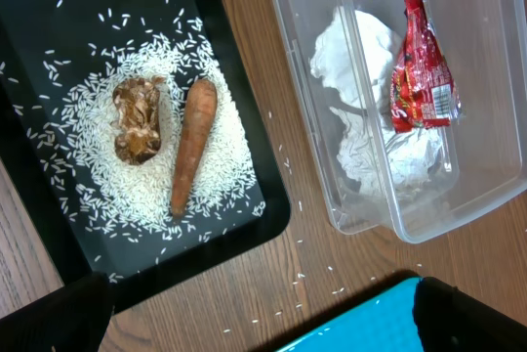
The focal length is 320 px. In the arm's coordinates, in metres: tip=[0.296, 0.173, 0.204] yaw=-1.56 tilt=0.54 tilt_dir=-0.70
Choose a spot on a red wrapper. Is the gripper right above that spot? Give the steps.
Red wrapper: pixel (423, 82)
Spot straight below the gripper: (181, 204)
Error right in the picture ~ 0.244 m
Error up in the picture ~ 0.122 m
Picture right, in the arm's axes = (cos(yaw), sin(yaw)) = (cos(-1.56), sin(-1.56)) = (0.011, -1.000)
Picture up, in the arm's axes = (-sin(yaw), cos(yaw)) = (1.000, 0.011)
Move = error right * picture right + error up * picture up = 0.244 * (0.011, -1.000) + 0.122 * (1.000, 0.011) = (0.125, -0.243) m
Target = tip + move = (0.296, 0.173) + (0.125, -0.243) = (0.421, -0.070) m
Length of the move = sqrt(0.125**2 + (-0.243)**2) = 0.273 m
Lined up (within 0.02 m)? 0.273 >= 0.02, so no
